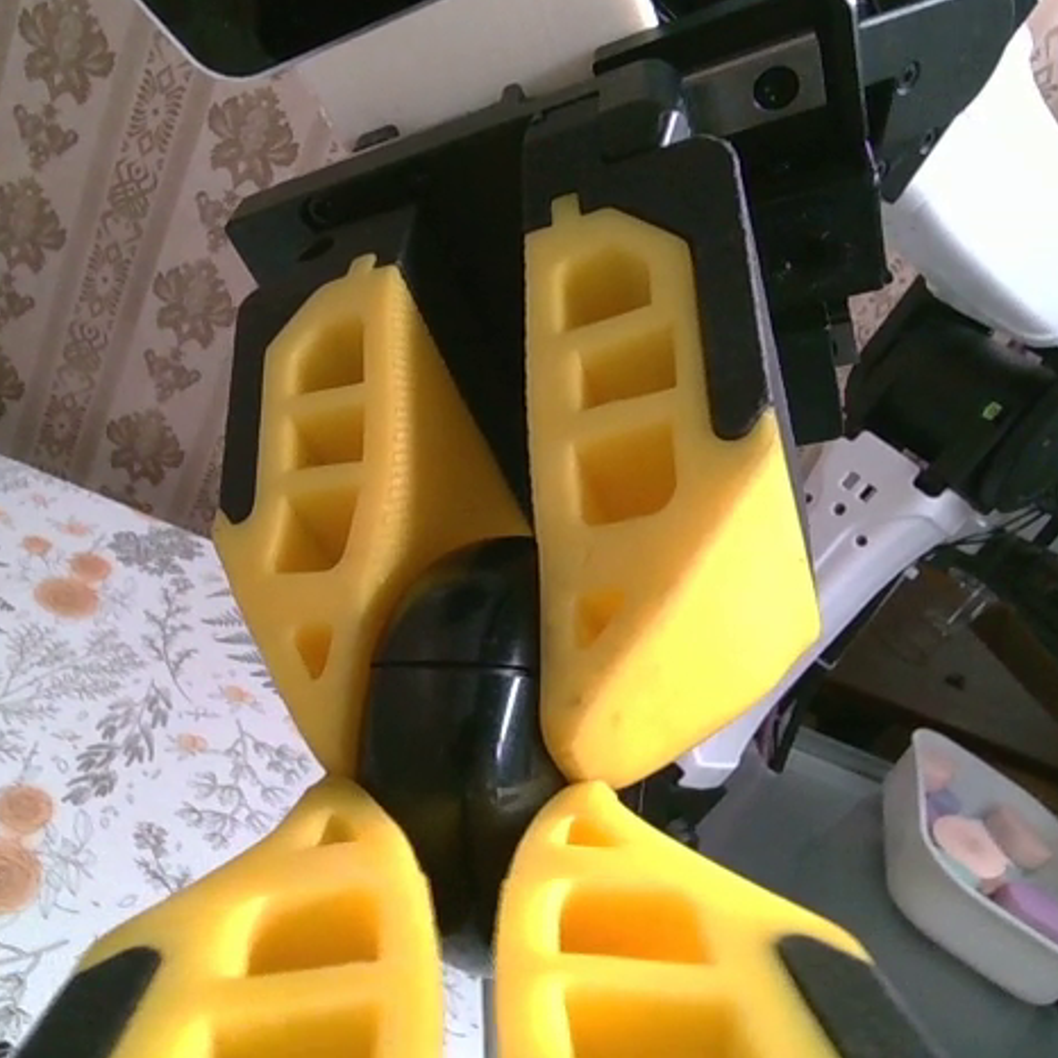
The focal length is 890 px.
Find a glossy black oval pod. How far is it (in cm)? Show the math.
Pixel: (455, 763)
Endpoints: (435, 566), (485, 971)
Size in the image = sqrt((485 - 435)**2 + (971 - 566)**2) = 408 px
Physical size ~ 4.1 cm
Distance = focal length * physical size / size in the image = 890 * 4.1 / 408 = 8.9 cm
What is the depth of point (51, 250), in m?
0.684
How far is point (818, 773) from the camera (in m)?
0.851
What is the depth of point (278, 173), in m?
0.656
